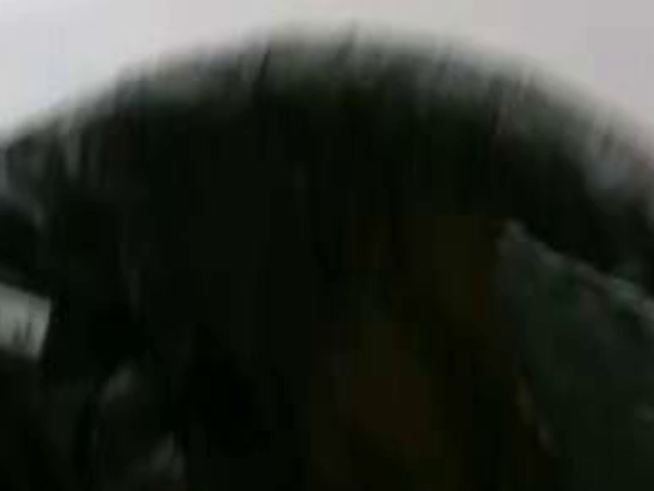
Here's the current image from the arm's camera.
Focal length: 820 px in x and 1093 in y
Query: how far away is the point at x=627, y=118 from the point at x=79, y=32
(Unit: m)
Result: 0.431m.
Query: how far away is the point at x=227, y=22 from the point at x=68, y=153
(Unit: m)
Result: 0.336m.
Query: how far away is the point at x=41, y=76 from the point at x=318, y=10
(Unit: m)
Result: 0.190m.
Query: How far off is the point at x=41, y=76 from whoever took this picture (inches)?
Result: 20.0in.
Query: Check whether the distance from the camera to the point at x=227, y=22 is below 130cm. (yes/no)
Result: Yes.
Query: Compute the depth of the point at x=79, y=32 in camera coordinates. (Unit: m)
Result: 0.511m.
